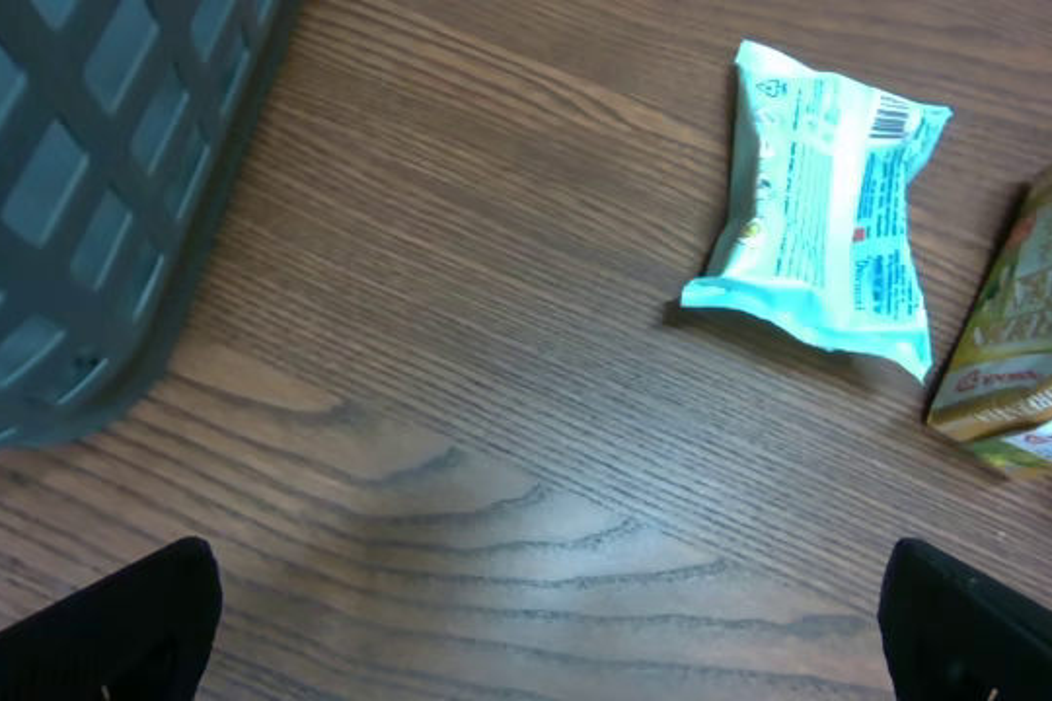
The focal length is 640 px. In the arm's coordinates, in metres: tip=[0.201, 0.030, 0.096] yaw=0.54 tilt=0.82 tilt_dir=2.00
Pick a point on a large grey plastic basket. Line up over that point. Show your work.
Large grey plastic basket: pixel (90, 98)
Going straight down, the gripper lands at: (494, 580)
Gap right in the picture ≈ -0.089 m
Gap up in the picture ≈ 0.088 m
Picture right, in the arm's axes = (cos(yaw), sin(yaw)) = (cos(0.54), sin(0.54)) = (0.858, 0.514)
Picture up, in the arm's axes = (-sin(yaw), cos(yaw)) = (-0.514, 0.858)
Move = gap right × picture right + gap up × picture up = -0.089 × (0.858, 0.514) + 0.088 × (-0.514, 0.858) = (-0.122, 0.030) m
New position = tip + move = (0.201, 0.030) + (-0.122, 0.030) = (0.079, 0.060) m
Length of the move = √((-0.122)² + 0.030²) = 0.126 m
Lined up to begin with (within 0.02 m)? 0.126 ≥ 0.02, so no
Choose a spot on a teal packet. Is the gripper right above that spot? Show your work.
Teal packet: pixel (813, 261)
Going straight down, the gripper lands at: (494, 580)
Gap right in the picture ≈ 0.102 m
Gap up in the picture ≈ 0.102 m
Picture right, in the arm's axes = (cos(yaw), sin(yaw)) = (cos(0.54), sin(0.54)) = (0.858, 0.514)
Picture up, in the arm's axes = (-sin(yaw), cos(yaw)) = (-0.514, 0.858)
Move = gap right × picture right + gap up × picture up = 0.102 × (0.858, 0.514) + 0.102 × (-0.514, 0.858) = (0.035, 0.140) m
New position = tip + move = (0.201, 0.030) + (0.035, 0.140) = (0.236, 0.170) m
Length of the move = √(0.035² + 0.140²) = 0.144 m
Lined up (within 0.02 m)? 0.144 ≥ 0.02, so no
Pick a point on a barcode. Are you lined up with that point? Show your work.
Barcode: pixel (891, 123)
Going straight down, the gripper lands at: (494, 580)
Gap right in the picture ≈ 0.145 m
Gap up in the picture ≈ 0.166 m
Picture right, in the arm's axes = (cos(yaw), sin(yaw)) = (cos(0.54), sin(0.54)) = (0.858, 0.514)
Picture up, in the arm's axes = (-sin(yaw), cos(yaw)) = (-0.514, 0.858)
Move = gap right × picture right + gap up × picture up = 0.145 × (0.858, 0.514) + 0.166 × (-0.514, 0.858) = (0.039, 0.217) m
New position = tip + move = (0.201, 0.030) + (0.039, 0.217) = (0.240, 0.247) m
Length of the move = √(0.039² + 0.217²) = 0.220 m
Lined up (within 0.02 m)? 0.220 ≥ 0.02, so no
